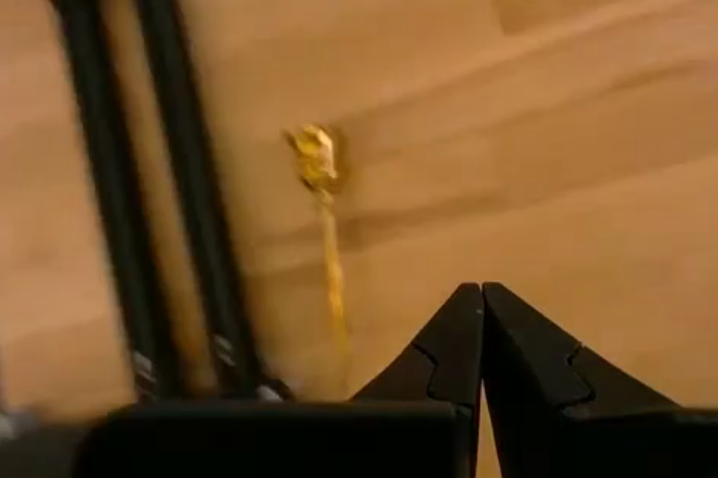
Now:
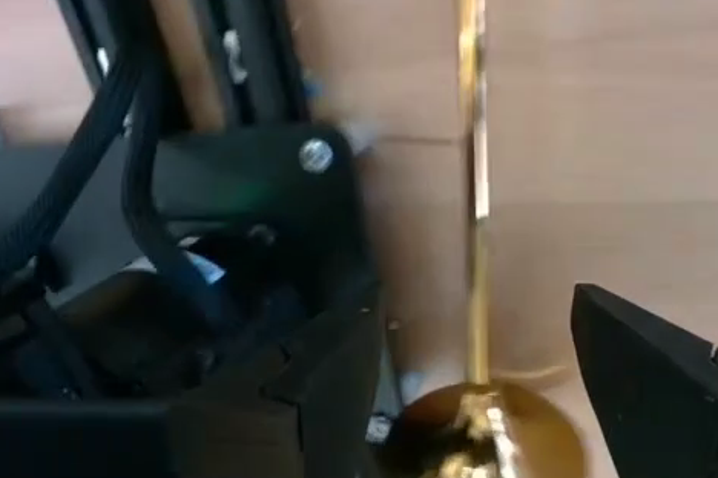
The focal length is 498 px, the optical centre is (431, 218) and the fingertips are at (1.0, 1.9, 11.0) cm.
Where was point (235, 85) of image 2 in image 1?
[228, 366]
